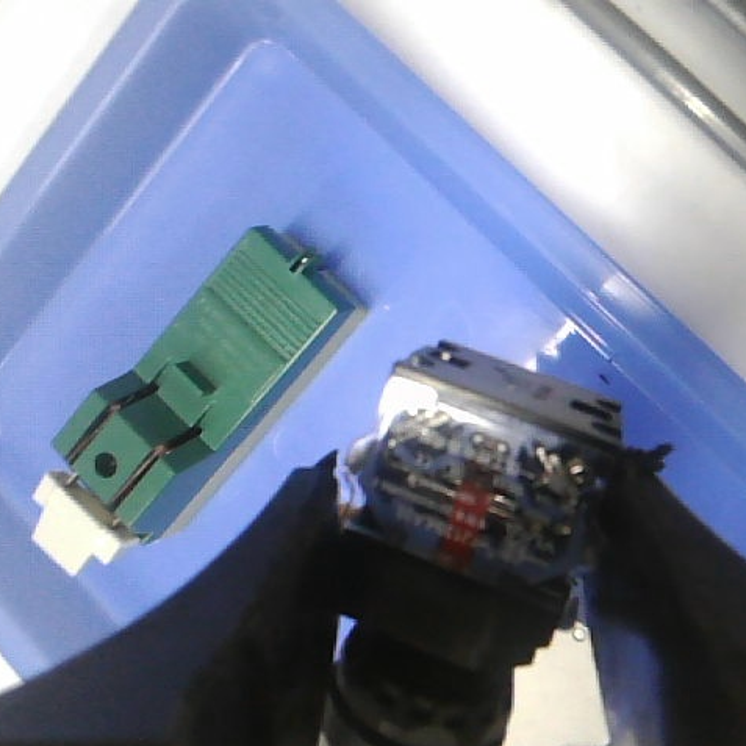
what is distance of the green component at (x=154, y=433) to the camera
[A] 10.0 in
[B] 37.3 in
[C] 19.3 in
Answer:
A
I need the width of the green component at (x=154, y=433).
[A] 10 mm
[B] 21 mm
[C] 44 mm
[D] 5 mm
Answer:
C
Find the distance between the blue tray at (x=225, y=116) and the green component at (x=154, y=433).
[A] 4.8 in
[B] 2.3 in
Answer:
A
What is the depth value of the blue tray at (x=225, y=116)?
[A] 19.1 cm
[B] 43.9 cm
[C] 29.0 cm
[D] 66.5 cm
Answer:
C
